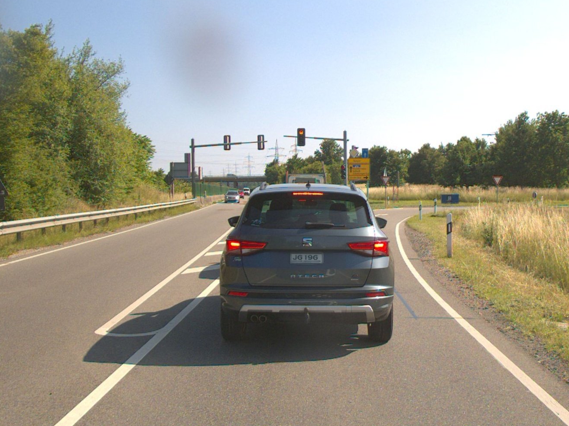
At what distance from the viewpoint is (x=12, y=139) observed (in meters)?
24.7

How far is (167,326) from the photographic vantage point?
27.1 ft

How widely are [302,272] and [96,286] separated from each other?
593cm

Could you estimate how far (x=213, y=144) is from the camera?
223 ft

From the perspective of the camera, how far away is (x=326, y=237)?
21.8 feet

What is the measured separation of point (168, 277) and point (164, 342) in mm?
5352

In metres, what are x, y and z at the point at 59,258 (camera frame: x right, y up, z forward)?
(-5.12, -0.99, 16.40)

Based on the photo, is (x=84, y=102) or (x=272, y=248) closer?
(x=272, y=248)

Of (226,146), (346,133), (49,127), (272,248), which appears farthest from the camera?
(226,146)

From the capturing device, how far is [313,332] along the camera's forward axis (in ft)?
24.9

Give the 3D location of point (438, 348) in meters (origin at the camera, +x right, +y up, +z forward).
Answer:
(1.52, -1.28, 6.87)

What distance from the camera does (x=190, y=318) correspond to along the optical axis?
8.65 meters

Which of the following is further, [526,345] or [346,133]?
[346,133]

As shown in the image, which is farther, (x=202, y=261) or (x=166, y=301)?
(x=202, y=261)

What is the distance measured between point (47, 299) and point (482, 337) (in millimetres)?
6150

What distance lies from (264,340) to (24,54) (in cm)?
2047

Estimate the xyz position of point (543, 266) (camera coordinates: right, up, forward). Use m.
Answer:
(5.39, -1.06, 14.31)

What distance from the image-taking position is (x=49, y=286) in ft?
37.9

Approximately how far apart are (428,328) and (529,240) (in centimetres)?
931

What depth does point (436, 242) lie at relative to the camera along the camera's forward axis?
2125cm

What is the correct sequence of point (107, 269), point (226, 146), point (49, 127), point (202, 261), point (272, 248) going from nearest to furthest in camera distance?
point (272, 248), point (107, 269), point (202, 261), point (49, 127), point (226, 146)

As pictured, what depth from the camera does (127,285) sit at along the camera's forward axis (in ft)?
38.5

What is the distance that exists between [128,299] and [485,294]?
533 centimetres
